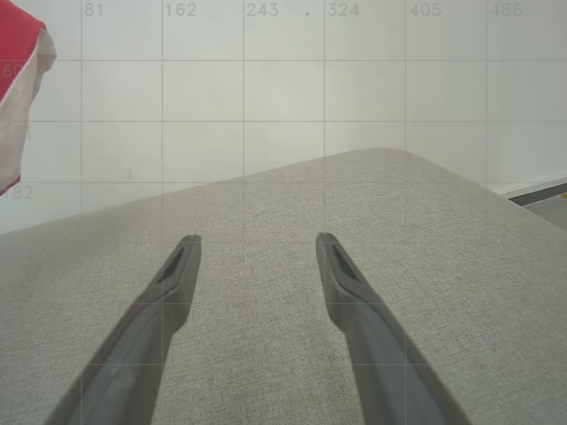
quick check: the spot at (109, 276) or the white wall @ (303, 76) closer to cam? the spot at (109, 276)
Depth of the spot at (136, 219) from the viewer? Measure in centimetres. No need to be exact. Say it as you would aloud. thirty-five centimetres
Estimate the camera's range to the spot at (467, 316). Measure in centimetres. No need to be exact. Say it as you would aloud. nineteen centimetres
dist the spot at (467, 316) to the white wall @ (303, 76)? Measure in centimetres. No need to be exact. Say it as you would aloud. fifty centimetres
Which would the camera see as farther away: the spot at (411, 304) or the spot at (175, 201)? the spot at (175, 201)
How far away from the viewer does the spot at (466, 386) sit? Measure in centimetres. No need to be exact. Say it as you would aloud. fifteen centimetres
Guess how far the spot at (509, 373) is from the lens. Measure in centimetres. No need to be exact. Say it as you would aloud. sixteen centimetres
